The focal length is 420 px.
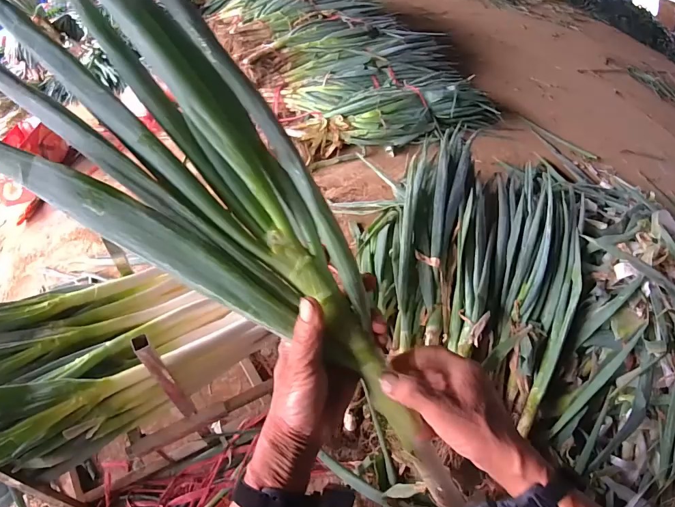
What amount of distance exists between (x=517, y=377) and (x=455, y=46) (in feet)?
8.163

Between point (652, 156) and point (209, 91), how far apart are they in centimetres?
244.4

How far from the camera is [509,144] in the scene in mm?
1707

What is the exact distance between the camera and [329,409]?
34.4 centimetres

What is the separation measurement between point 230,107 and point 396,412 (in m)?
0.308

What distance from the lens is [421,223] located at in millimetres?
1031

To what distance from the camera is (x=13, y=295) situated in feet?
3.699

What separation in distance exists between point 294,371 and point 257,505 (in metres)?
0.120

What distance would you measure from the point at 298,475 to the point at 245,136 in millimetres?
285

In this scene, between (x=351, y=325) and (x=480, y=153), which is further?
(x=480, y=153)

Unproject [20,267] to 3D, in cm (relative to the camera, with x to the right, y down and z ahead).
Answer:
(-113.7, 1.1, 119.7)

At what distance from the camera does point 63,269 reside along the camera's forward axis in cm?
117.9

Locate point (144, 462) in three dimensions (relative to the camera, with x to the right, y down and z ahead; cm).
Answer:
(-44.1, 46.7, 79.2)

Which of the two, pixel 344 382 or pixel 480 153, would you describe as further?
pixel 480 153

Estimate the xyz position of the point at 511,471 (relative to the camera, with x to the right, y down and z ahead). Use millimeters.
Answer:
(139, 164, 273)

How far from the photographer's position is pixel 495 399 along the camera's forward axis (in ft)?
1.009

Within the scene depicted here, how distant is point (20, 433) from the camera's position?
17.31 inches

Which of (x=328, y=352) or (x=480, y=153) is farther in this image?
(x=480, y=153)

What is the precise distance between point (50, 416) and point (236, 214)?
464 millimetres

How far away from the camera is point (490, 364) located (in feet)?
2.723

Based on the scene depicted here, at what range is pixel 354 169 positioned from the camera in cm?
147.1
